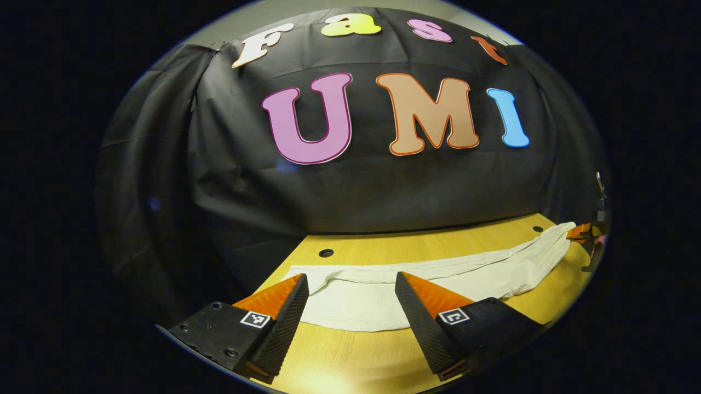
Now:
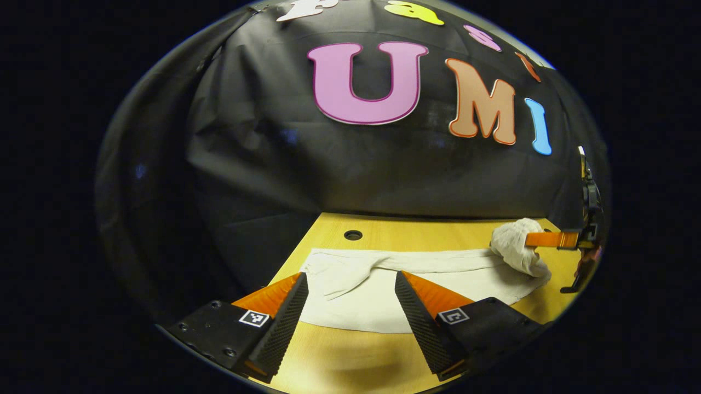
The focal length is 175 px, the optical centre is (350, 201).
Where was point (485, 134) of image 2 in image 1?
[436, 145]
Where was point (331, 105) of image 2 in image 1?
[288, 151]
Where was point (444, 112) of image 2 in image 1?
[384, 134]
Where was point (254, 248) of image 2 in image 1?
[258, 268]
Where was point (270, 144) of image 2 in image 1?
[253, 187]
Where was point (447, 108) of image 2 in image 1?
[387, 130]
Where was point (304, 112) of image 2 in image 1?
[271, 159]
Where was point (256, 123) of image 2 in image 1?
[239, 171]
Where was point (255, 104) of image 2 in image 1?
[234, 156]
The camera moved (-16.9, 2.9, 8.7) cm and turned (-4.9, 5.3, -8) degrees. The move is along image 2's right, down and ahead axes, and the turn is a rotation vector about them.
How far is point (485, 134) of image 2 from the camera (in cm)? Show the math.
In image 1: (436, 145)
Lens distortion: too large to triangulate
Estimated depth ≈ 38.0 cm
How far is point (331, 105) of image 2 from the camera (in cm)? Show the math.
In image 1: (288, 151)
Lens distortion: too large to triangulate
Estimated depth ≈ 40.0 cm
